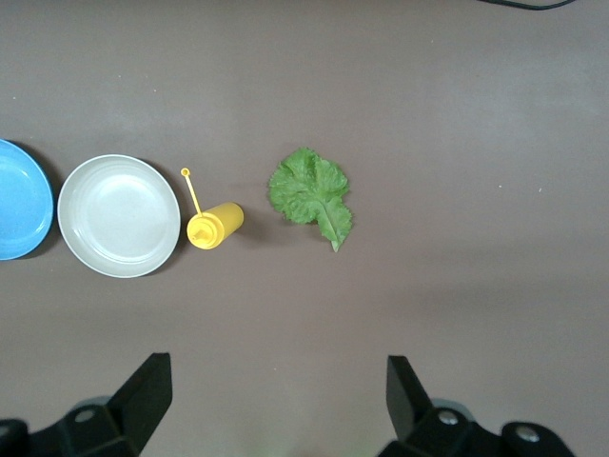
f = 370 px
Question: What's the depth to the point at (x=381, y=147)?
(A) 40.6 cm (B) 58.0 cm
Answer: (B)

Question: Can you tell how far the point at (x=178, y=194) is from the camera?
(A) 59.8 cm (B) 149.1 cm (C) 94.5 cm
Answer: (A)

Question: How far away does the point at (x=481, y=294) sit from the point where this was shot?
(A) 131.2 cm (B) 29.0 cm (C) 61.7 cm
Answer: (C)

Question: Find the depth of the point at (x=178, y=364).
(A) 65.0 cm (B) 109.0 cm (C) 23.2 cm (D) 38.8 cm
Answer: (A)

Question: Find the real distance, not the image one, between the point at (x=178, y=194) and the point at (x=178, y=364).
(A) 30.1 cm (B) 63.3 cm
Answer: (A)

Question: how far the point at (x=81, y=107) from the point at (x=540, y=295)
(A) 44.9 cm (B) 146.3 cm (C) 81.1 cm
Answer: (C)

